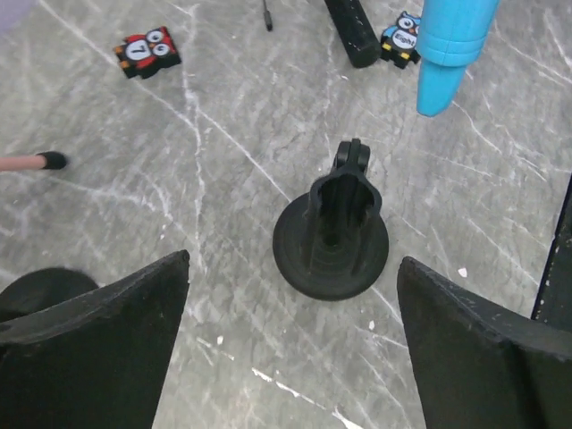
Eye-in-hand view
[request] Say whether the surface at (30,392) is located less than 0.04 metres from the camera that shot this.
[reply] no
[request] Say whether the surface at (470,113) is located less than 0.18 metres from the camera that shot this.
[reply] no
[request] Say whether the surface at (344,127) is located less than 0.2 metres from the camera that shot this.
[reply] no
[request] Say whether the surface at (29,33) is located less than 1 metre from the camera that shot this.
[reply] yes
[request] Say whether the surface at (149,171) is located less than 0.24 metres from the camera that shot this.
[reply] no
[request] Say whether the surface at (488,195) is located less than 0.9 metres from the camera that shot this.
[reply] yes
